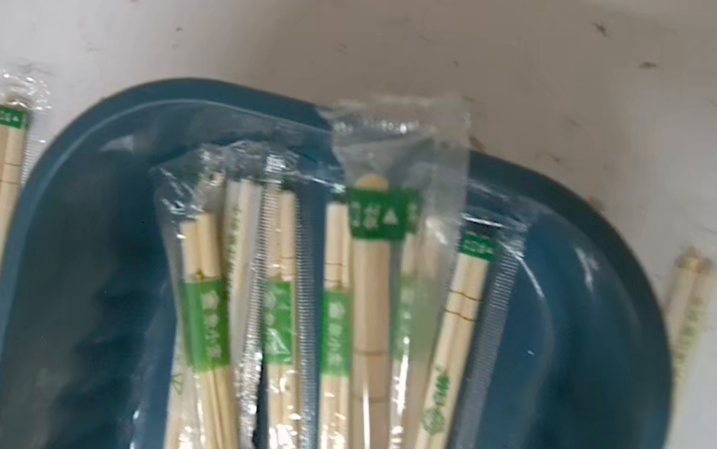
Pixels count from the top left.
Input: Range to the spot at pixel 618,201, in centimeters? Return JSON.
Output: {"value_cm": 19.3}
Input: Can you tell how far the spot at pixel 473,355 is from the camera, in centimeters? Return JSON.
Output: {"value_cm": 19.5}
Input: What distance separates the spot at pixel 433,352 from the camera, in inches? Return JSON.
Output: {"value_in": 7.6}
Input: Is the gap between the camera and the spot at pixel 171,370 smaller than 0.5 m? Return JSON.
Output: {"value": true}
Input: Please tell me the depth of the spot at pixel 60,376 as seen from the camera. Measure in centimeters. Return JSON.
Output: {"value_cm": 17.6}
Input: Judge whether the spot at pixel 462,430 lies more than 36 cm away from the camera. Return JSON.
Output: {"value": false}
